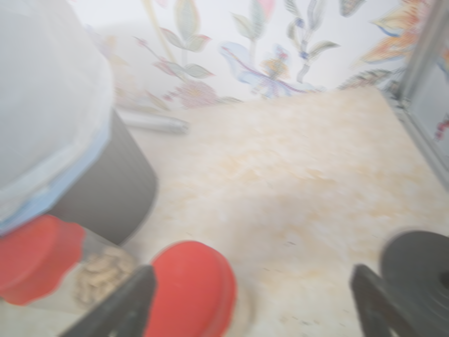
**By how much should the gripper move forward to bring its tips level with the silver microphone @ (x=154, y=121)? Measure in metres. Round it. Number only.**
0.37

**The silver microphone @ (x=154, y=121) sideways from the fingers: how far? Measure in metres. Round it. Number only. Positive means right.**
-0.22

